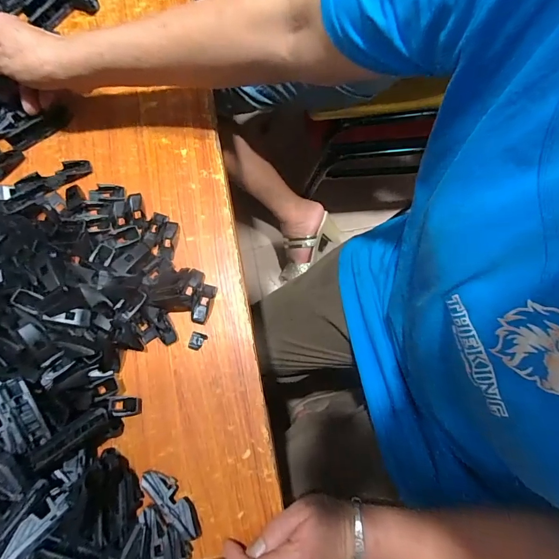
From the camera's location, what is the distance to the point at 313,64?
31.1 centimetres

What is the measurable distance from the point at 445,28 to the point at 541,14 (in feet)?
0.169

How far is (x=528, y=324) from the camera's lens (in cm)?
23.2

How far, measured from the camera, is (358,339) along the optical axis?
50.1 cm

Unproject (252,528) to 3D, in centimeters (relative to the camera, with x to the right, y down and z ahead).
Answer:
(-2.5, 23.3, 33.7)

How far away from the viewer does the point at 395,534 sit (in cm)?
33.7

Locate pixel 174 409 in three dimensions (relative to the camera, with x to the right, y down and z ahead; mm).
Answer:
(-106, 132, 366)

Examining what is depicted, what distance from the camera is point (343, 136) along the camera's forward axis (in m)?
0.693

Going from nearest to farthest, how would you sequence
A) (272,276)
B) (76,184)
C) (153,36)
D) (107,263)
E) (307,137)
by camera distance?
(153,36) → (107,263) → (76,184) → (272,276) → (307,137)

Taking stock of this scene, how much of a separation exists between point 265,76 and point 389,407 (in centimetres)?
40.7

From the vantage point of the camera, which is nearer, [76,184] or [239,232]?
[76,184]

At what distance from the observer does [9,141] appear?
426mm

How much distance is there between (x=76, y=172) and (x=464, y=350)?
44.3cm

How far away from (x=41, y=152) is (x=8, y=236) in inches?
4.66

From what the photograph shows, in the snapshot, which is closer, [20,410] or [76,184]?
[20,410]

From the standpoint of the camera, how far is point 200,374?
371mm

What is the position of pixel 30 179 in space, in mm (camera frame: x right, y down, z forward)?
(-281, -113, 406)

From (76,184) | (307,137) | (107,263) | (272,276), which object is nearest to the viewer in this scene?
(107,263)

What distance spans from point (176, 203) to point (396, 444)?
0.401 m

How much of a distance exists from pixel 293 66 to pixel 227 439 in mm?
361

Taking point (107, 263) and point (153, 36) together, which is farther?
point (107, 263)

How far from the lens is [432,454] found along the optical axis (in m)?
0.421

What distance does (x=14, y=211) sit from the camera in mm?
387
